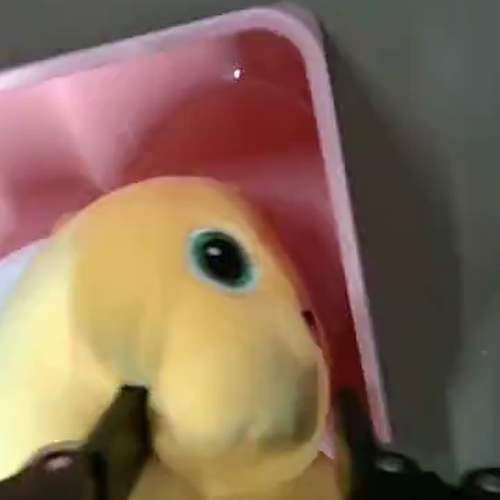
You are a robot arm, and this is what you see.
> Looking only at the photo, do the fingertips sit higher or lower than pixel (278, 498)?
higher
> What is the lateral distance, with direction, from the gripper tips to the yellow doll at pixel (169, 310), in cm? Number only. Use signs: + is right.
-1.6
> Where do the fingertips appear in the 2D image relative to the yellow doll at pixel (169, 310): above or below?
below
